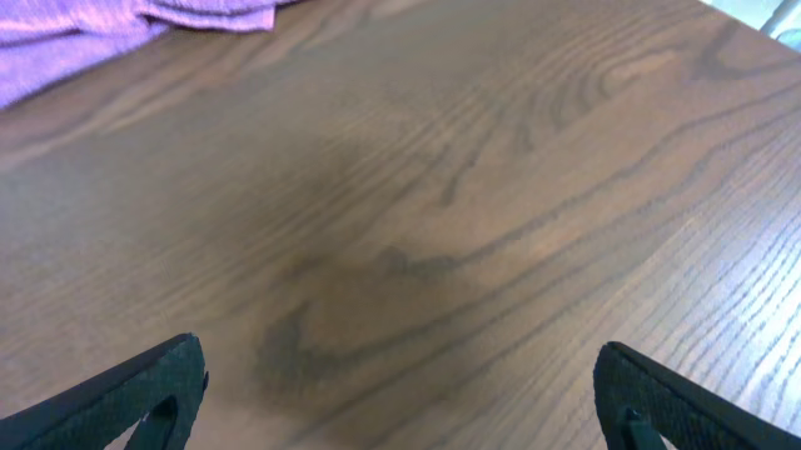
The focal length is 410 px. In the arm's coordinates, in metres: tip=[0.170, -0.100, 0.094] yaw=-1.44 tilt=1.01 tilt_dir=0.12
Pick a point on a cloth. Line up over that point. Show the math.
Cloth: pixel (63, 35)
Going straight down, the gripper lands at: (392, 426)
Error right in the picture ≈ -0.234 m
Error up in the picture ≈ 0.241 m
Picture right, in the arm's axes = (cos(yaw), sin(yaw)) = (cos(-1.44), sin(-1.44)) = (0.130, -0.991)
Picture up, in the arm's axes = (-sin(yaw), cos(yaw)) = (0.991, 0.130)
Move = error right × picture right + error up × picture up = -0.234 × (0.130, -0.991) + 0.241 × (0.991, 0.130) = (0.208, 0.263) m
Target = tip + move = (0.170, -0.100) + (0.208, 0.263) = (0.378, 0.163) m
Length of the move = √(0.208² + 0.263²) = 0.335 m
Lined up before the move (within 0.02 m)? 0.335 ≥ 0.02, so no
